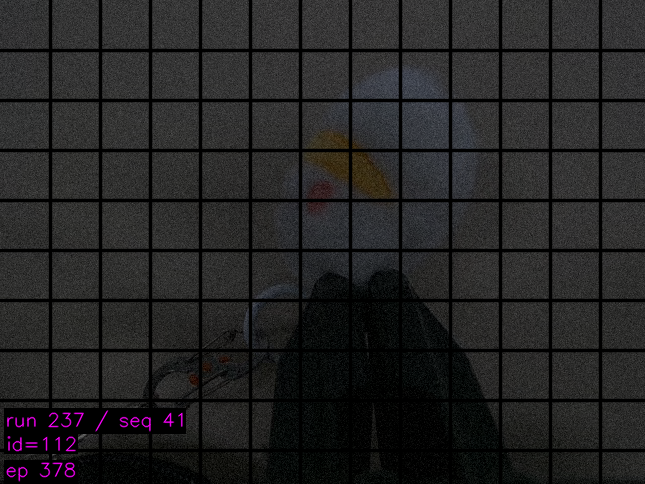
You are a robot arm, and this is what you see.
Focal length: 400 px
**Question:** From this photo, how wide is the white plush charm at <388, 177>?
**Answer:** 1.6 in.

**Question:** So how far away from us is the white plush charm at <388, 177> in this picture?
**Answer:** 3.4 in.

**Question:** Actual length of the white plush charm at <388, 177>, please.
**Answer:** 2.2 in.

